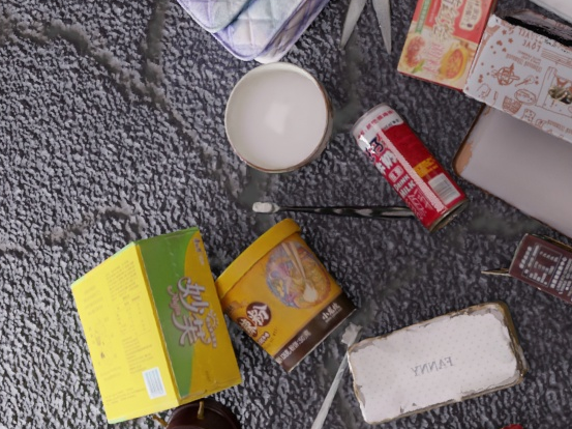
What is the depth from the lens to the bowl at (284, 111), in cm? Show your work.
Opposite edges: (278, 62), (278, 173)
True span parallel to the image plane ≈ 11.5 cm
Span in the image = 173 - 62 = 111 px
Focal length ≈ 950 px
Depth = focal length · true span / span in the image = 950 · 11.5 / 111 = 98.4 cm
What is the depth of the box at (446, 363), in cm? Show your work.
Opposite edges: (353, 387), (516, 338)
True span parallel to the image plane ≈ 16.9 cm
Span in the image = √((516 - 353)² + (387 - 338)²) = 170 px
Depth = focal length · true span / span in the image = 950 · 16.9 / 170 = 94.4 cm
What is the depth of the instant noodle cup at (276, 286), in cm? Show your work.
Opposite edges: (241, 252), (323, 340)
True span parallel to the image plane ≈ 12.1 cm
Span in the image = √((323 - 241)² + (340 - 252)²) = 120 px
Depth = focal length · true span / span in the image = 950 · 12.1 / 120 = 95.8 cm
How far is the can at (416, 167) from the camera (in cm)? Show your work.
Opposite edges: (364, 113), (450, 218)
True span parallel to the image plane ≈ 13.7 cm
Span in the image = √((450 - 364)² + (218 - 113)²) = 136 px
Depth = focal length · true span / span in the image = 950 · 13.7 / 136 = 95.7 cm
